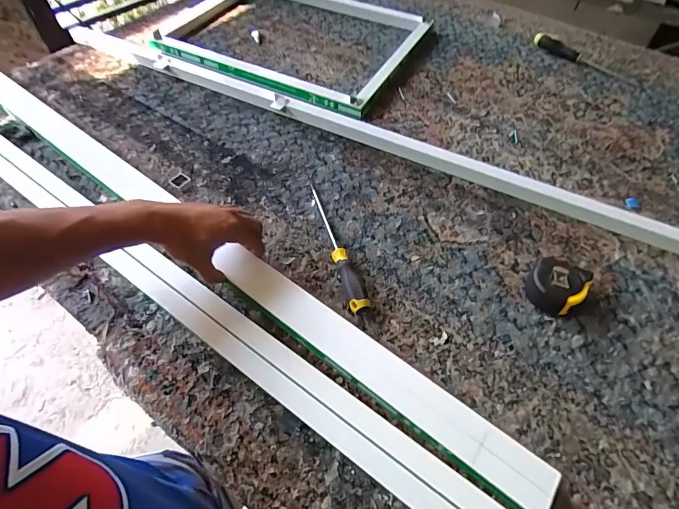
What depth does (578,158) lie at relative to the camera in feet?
2.27

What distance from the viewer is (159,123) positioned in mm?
730

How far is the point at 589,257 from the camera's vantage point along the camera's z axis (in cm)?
56.5

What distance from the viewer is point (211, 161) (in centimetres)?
66.5

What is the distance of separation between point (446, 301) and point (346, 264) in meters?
0.14

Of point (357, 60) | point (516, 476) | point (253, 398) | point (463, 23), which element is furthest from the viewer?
point (463, 23)

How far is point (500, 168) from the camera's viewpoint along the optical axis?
0.64 m

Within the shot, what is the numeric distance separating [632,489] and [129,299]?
0.63 meters

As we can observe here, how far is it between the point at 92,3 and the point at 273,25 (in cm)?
133.0

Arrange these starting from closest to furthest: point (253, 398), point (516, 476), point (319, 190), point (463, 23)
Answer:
point (516, 476)
point (253, 398)
point (319, 190)
point (463, 23)

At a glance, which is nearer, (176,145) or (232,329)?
(232,329)

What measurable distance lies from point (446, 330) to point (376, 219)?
20.2 cm

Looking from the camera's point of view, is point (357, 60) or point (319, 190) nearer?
point (319, 190)

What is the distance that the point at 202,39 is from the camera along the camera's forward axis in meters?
0.92

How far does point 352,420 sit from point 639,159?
0.69m

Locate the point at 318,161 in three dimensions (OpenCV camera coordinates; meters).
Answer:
(-0.038, -0.166, 0.674)

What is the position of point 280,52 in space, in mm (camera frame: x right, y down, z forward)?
(-135, -459, 864)

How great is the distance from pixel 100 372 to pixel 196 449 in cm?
125.2

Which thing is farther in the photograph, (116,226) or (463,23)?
(463,23)

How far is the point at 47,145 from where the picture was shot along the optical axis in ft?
2.21

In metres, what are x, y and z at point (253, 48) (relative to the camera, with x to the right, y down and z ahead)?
(-0.200, -0.482, 0.886)

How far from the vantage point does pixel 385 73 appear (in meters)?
0.80

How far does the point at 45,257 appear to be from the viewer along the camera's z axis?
1.280 feet
